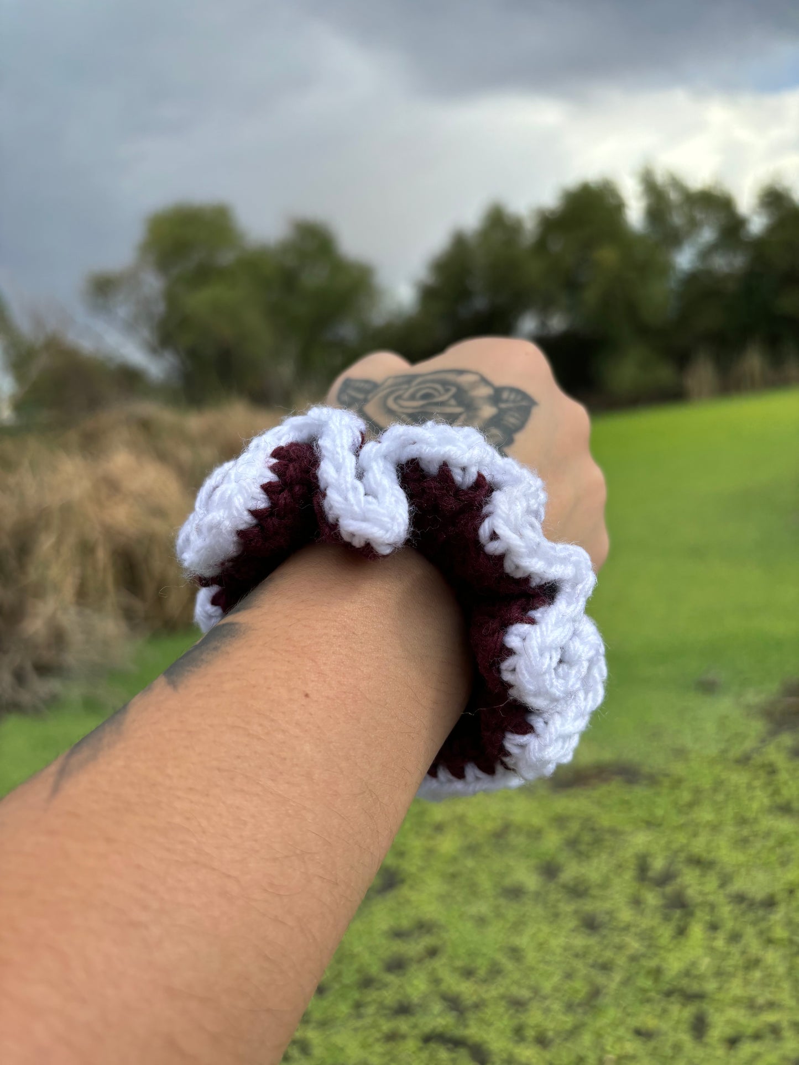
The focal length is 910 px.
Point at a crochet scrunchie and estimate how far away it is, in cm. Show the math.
Location: (455, 538)
Edge pixels: (250, 442), (599, 701)
Span in pixels = sqrt((599 - 250)^2 + (701 - 442)^2) = 435 px
Real span: about 11.0 cm
Depth = focal length * real span / span in pixels = 910 * 11.0 / 435 = 23.0 cm
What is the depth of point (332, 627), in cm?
21.6
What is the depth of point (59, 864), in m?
0.17
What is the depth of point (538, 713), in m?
0.23
